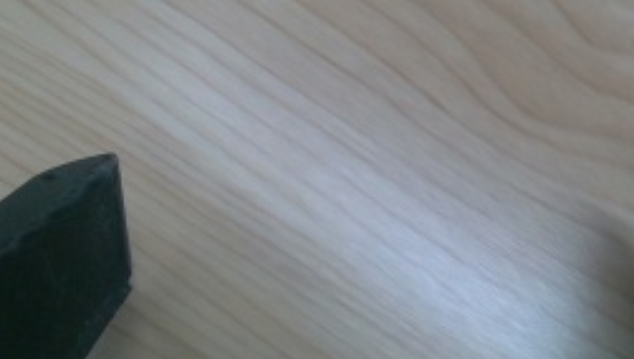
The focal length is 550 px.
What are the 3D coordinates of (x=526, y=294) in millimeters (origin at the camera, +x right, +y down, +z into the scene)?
(38, 21, 99)

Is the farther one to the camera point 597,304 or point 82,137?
point 82,137

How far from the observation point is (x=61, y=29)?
129mm

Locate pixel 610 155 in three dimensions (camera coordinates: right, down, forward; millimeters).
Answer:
(60, -5, 108)

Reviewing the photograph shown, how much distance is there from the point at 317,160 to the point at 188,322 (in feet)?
0.127

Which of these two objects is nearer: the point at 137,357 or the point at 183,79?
the point at 137,357

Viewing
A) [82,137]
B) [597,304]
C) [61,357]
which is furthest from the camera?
[82,137]

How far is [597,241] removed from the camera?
0.102 m

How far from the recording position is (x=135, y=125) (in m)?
0.118

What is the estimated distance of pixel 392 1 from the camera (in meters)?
0.127

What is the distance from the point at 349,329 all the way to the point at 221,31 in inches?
2.84

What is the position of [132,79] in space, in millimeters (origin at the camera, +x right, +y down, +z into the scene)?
(-41, -22, 123)

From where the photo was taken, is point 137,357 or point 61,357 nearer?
point 61,357

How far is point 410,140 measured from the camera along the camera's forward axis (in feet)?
0.369

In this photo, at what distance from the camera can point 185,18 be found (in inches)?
5.05

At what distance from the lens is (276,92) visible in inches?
4.68

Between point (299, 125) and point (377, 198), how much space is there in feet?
0.075

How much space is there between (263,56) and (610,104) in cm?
7.6

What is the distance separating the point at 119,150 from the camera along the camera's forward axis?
116 mm

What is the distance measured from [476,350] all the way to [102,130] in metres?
0.086

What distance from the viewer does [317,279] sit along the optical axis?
0.103 meters

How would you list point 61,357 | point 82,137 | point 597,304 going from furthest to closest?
point 82,137, point 597,304, point 61,357
